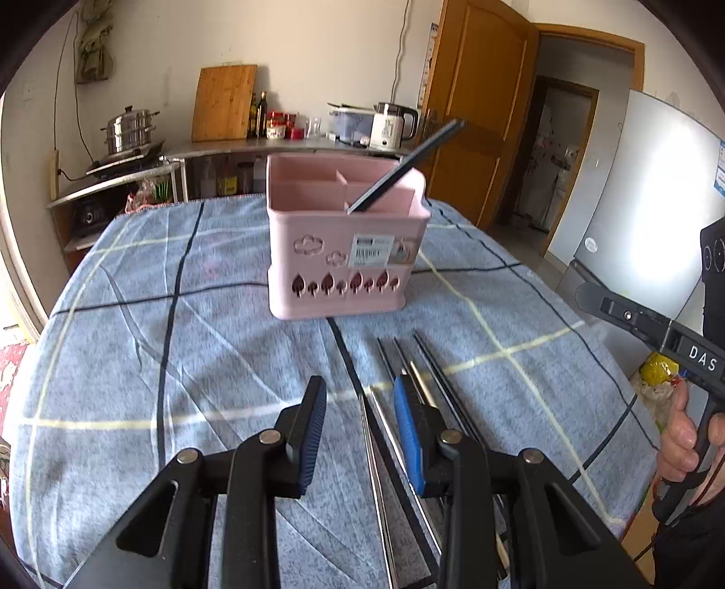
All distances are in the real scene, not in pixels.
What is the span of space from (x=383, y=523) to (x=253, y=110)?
63.22 inches

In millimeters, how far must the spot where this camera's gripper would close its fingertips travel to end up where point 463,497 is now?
83

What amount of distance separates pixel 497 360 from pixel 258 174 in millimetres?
1441

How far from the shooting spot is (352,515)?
5.53 inches

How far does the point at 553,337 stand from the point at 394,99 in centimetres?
166.4

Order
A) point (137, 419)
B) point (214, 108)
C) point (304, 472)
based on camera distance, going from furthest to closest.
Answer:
point (214, 108) → point (137, 419) → point (304, 472)

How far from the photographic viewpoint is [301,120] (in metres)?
1.24

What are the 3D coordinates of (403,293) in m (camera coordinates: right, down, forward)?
(0.049, -0.020, 0.299)

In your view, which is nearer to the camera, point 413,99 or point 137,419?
point 137,419

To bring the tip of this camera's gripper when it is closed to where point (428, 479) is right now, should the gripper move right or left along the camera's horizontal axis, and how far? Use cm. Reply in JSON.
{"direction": "right", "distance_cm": 1.8}

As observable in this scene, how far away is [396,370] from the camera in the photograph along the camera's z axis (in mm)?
235

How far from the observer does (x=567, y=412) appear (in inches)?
8.42

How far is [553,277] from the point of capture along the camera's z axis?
84.05 inches

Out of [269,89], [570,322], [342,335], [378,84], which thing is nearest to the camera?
[342,335]

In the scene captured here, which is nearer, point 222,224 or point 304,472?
point 304,472

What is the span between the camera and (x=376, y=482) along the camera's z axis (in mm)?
161

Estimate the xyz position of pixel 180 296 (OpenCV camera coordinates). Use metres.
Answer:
(-0.193, -0.017, 0.258)

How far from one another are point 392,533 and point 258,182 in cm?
153.2

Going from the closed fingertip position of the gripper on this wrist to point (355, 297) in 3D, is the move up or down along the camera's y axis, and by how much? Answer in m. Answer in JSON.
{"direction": "up", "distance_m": 0.049}

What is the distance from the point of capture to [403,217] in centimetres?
22.6

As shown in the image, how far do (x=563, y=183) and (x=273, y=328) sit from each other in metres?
4.25

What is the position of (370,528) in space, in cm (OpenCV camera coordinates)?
(0.8, 13.5, 13.5)

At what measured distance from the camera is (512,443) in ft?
0.62

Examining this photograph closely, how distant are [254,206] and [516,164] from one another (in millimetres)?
3181

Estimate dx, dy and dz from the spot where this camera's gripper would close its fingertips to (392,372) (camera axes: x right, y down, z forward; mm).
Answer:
(29, 16, 99)

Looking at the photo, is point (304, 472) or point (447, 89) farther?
point (447, 89)

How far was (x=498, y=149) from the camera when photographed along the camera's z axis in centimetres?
138.8
